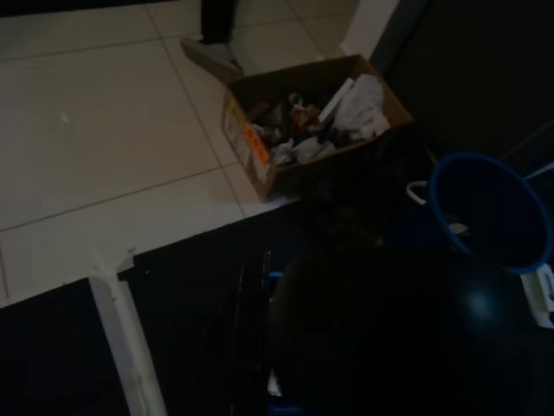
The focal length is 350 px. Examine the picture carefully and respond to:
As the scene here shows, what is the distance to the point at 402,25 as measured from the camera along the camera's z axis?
3.393 ft

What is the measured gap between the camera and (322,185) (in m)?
0.90

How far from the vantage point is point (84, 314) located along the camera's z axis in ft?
2.31

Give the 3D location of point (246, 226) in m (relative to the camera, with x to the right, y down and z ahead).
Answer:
(-0.086, 0.049, 0.886)

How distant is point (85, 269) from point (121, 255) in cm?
7.7

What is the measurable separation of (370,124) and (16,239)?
916 mm

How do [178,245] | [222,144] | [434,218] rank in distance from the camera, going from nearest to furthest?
[434,218]
[178,245]
[222,144]

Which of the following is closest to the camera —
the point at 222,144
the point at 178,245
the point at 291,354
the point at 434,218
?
the point at 291,354

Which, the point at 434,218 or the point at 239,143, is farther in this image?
the point at 239,143

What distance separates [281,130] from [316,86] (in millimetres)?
232

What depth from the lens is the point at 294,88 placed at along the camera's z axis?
1045 mm

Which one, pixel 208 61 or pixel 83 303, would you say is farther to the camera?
pixel 208 61

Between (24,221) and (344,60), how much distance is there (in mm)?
918

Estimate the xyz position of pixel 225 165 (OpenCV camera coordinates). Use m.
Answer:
(-0.150, -0.111, 0.964)

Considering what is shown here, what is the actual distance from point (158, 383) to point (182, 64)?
88.3 cm

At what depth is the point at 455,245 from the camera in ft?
2.27

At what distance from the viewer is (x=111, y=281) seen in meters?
0.75

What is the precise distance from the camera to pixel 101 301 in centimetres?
72.5

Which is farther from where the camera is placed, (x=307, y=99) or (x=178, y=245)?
(x=307, y=99)

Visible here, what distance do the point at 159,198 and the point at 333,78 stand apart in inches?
24.40

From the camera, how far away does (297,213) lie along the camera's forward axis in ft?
3.06

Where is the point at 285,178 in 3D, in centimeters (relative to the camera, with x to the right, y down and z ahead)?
(1.0, -6.8, 86.0)

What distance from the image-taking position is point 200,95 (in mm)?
1056
